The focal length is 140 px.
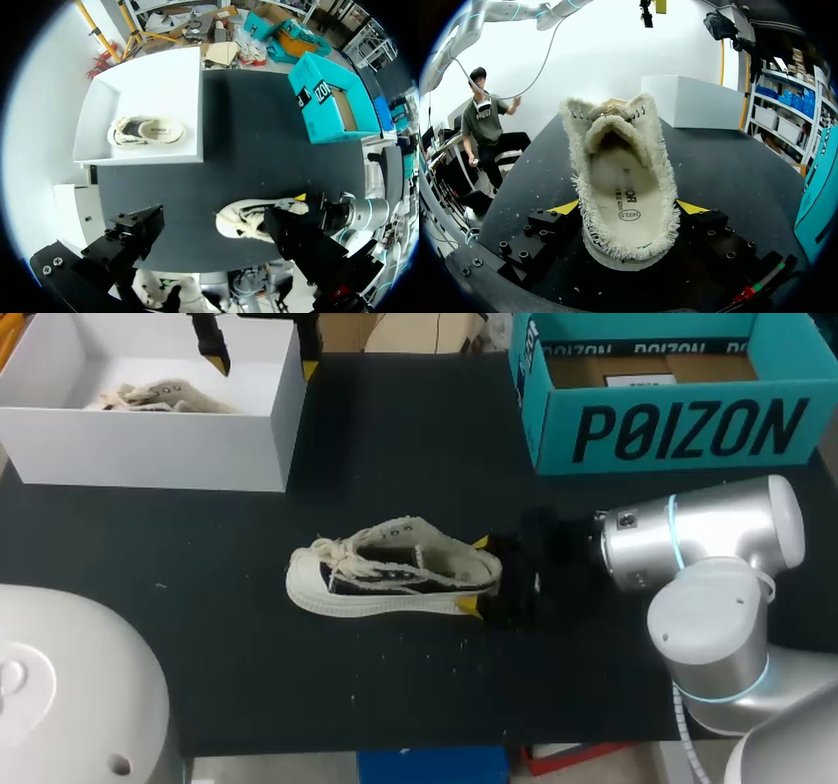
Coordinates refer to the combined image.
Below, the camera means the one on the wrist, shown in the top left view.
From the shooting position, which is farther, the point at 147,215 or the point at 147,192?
the point at 147,192

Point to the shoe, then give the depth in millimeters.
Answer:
[252, 218], 289 millimeters

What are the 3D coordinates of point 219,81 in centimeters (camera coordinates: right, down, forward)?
(2.0, -26.5, 40.9)

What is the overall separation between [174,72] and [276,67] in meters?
1.515

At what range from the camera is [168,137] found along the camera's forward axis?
1.170 ft

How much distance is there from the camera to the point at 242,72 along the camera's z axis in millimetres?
414

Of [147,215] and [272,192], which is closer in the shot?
[147,215]

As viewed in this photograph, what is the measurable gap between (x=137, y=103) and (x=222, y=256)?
0.580 metres

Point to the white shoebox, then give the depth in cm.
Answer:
[151,86], 40.8 cm

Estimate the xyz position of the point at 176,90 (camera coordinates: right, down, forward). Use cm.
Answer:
(-12.2, -22.9, 40.4)

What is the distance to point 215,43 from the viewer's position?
1038mm

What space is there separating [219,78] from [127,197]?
1.624 ft

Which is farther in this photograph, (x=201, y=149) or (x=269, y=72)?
(x=269, y=72)

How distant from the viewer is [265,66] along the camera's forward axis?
1.260 meters

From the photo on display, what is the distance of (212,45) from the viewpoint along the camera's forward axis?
1.049 meters

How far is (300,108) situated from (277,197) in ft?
1.053

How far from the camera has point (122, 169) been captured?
375 mm

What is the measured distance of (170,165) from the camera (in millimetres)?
379

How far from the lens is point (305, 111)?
14.75 inches
